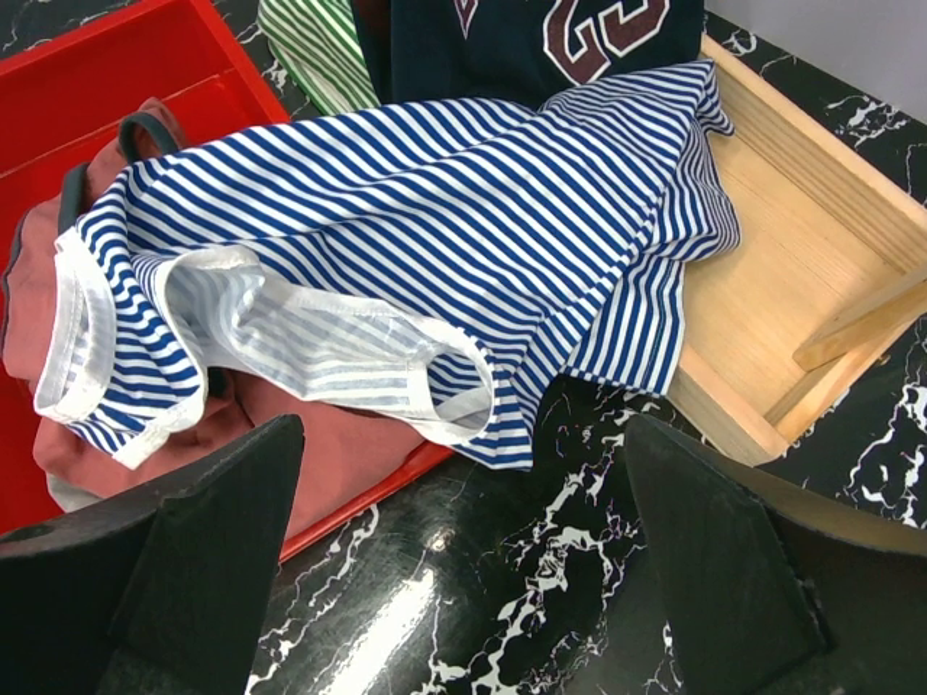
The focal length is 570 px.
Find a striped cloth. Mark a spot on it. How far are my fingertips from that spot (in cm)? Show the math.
Where the fingertips would meet: pixel (462, 427), depth ≈ 14.9 cm
Striped cloth: pixel (410, 261), depth ≈ 35.2 cm
Forward = object depth − fingertip depth = 35.2 − 14.9 = 20.3 cm
Right of the fingertips ≈ -3.5 cm
Down from the fingertips ≈ -7.7 cm
Straight-line distance = √(forward² + right² + down²) = √(20.3² + (-3.5)² + (-7.7)²) = 22.0 cm
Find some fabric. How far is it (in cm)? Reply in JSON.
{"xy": [519, 51], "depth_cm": 39.5}
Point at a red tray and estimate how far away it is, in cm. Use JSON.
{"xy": [68, 90], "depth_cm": 45.6}
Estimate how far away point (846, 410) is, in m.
0.428
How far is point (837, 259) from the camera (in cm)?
46.3
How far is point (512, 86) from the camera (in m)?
0.398
